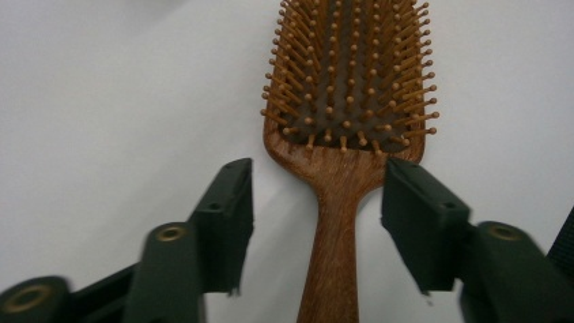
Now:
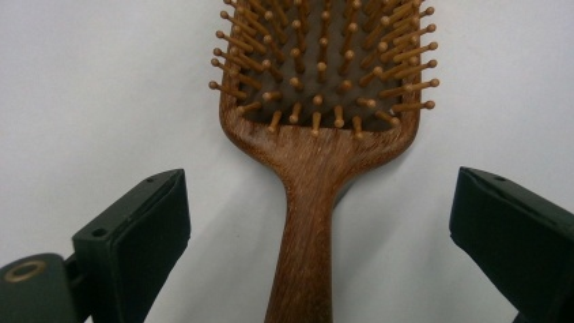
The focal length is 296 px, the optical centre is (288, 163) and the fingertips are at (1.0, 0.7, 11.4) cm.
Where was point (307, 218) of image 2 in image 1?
[336, 219]
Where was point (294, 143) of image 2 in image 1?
[324, 160]
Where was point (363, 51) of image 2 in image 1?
[380, 90]
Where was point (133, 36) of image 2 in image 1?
[190, 77]
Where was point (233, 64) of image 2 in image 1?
[275, 98]
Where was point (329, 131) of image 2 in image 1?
[353, 151]
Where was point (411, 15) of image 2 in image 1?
[415, 65]
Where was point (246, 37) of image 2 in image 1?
[289, 78]
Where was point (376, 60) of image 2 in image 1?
[389, 97]
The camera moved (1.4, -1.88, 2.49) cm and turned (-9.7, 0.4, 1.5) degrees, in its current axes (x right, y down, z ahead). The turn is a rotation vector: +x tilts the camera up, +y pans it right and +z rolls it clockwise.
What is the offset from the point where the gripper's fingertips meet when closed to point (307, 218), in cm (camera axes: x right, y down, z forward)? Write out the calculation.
In image 1: (336, 219)
Lens distortion: small
Corrected for the turn = (336, 219) rotated by (9.7, -0.4, -1.5) degrees = (334, 167)
Disparity in y = 167 − 218 = -51 px
Pixels from centre = 167 − 163 = 4 px
Depth = (focal length × move down − pixels from centre × move ahead) ÷ disparity = (296 × (-1.88) − 4 × 2.49) ÷ (-51) = (-556.48 − 9.96) ÷ (-51) = -566.44 ÷ (-51) = 11.1 cm
Right of the camera = (x − centre x) × depth ÷ focal length = (307 − 288) × 11.1 ÷ 296 = 0.7 cm
Down from the camera = (y − centre y) × depth ÷ focal length = (218 − 163) × 11.1 ÷ 296 = 2.1 cm
From the fingertips = (right, down, depth) − fingertips = (0.7, 2.1, 11.1) − (1.0, 0.7, 11.4) = (-0.3, 1.4, -0.3) cm
Between the fingers? maybe
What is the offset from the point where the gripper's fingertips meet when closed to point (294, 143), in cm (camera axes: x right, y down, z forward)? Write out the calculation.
In image 1: (324, 160)
Lens distortion: small
Corrected for the turn = (324, 160) rotated by (9.7, -0.4, -1.5) degrees = (322, 108)
Disparity in y = 108 − 143 = -35 px
Pixels from centre = 108 − 163 = -55 px
Depth = (focal length × move down − pixels from centre × move ahead) ÷ disparity = (296 × (-1.88) − (-55) × 2.49) ÷ (-35) = (-556.48 − (-136.95)) ÷ (-35) = -419.53 ÷ (-35) = 12.0 cm
Right of the camera = (x − centre x) × depth ÷ focal length = (294 − 288) × 12.0 ÷ 296 = 0.2 cm
Down from the camera = (y − centre y) × depth ÷ focal length = (143 − 163) × 12.0 ÷ 296 = -0.8 cm
From the fingertips = (right, down, depth) − fingertips = (0.2, -0.8, 12.0) − (1.0, 0.7, 11.4) = (-0.8, -1.5, 0.6) cm
Between the fingers? maybe
